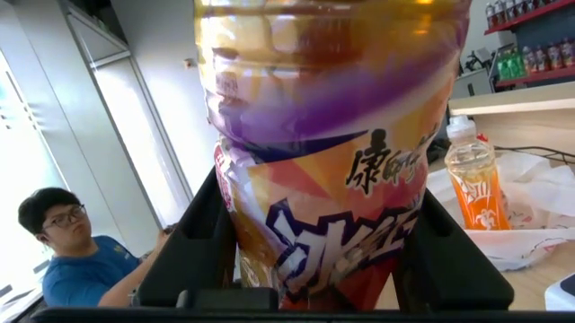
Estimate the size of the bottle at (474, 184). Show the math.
Real size: about 18.9 cm
Opposite edges: (460, 116), (484, 229)
Apparent size = sqrt((484 - 460)^2 + (229 - 116)^2) = 116 px
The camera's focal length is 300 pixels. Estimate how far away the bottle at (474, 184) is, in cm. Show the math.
Distance from the camera = focal length * real size / apparent size = 300 * 18.9 / 116 = 48.9 cm
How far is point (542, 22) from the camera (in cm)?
203.8
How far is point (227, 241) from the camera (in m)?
0.085
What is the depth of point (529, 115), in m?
0.752
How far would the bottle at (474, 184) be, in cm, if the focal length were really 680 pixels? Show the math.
Distance from the camera = focal length * real size / apparent size = 680 * 18.9 / 116 = 110.8 cm
